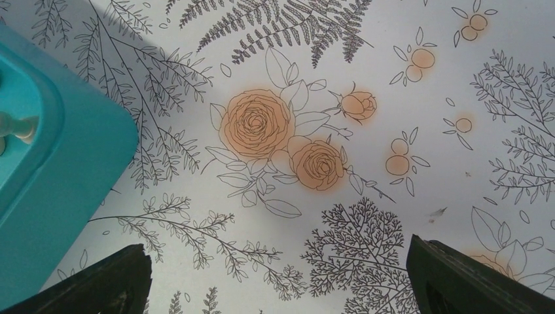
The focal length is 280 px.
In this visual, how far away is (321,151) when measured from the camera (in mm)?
154

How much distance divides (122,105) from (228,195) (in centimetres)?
8.0

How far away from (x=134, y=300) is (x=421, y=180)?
5.58 inches

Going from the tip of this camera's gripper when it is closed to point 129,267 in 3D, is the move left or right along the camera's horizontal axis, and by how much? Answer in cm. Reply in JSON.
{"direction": "left", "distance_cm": 4.7}

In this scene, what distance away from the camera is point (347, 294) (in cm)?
14.8

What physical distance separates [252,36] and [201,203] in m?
0.10

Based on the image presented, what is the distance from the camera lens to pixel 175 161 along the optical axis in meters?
0.16

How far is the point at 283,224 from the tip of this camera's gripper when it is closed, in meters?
0.06

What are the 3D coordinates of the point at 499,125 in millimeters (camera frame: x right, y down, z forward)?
(120, -19, 151)

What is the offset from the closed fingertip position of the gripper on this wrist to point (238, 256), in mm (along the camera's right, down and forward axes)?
(-24, 18, 57)

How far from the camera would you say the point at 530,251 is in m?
0.15

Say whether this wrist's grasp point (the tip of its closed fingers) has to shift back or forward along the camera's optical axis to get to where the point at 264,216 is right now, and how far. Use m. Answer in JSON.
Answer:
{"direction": "forward", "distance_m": 0.058}

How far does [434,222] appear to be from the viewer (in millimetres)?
149

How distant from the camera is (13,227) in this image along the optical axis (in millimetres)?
111

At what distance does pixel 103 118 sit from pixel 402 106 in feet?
0.50

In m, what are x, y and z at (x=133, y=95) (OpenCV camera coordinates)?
(-0.084, -0.037, 0.161)

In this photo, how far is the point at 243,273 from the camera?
15.1 cm

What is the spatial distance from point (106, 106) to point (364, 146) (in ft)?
0.43

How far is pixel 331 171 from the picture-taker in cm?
15.3

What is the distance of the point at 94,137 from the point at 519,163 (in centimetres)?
21.2

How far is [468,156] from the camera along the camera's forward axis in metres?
0.15

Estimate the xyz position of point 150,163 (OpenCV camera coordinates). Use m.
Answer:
(-0.072, 0.002, 0.157)

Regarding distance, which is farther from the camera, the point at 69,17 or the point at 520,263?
the point at 69,17
